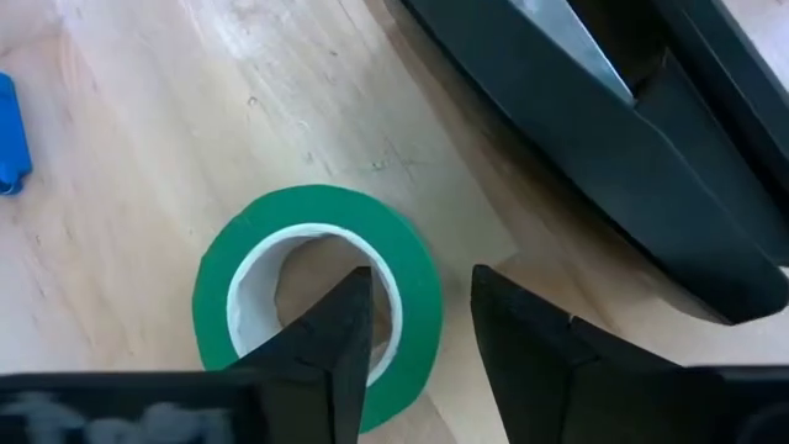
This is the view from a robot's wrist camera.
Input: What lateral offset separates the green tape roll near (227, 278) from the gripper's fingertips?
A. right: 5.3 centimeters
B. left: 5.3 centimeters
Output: B
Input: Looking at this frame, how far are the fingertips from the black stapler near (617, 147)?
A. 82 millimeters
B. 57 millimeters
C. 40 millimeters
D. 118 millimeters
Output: B
